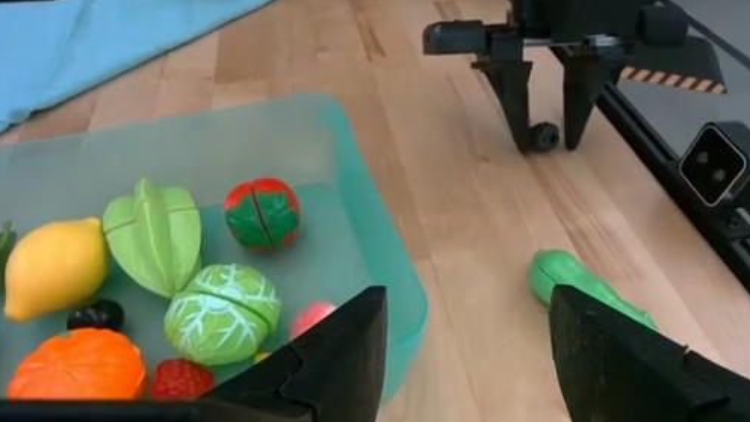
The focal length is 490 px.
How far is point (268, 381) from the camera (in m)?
0.064
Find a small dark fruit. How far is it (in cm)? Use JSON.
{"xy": [100, 313], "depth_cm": 24.7}
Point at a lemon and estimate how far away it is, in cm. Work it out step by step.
Location: (56, 271)
Edges: (43, 226), (62, 307)
Apparent span = sqrt((62 - 43)^2 + (307 - 226)^2) = 83 px
Physical span ≈ 4.5 cm
Distance = focal length * physical span / apparent span = 490 * 4.5 / 83 = 26.6 cm
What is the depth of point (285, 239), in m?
0.293
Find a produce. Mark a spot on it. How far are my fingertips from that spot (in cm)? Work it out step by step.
Where the fingertips would meet: pixel (467, 312), depth ≈ 11.0 cm
Produce: pixel (224, 312), depth ≈ 22.8 cm
Ahead = object depth - fingertip depth = 22.8 - 11.0 = 11.8 cm
Right of the fingertips ≈ -10.2 cm
Down from the fingertips ≈ 2.1 cm
Straight-line distance = sqrt(ahead^2 + right^2 + down^2) = sqrt(11.8^2 + (-10.2)^2 + 2.1^2) = 15.7 cm
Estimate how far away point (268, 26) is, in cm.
50.9
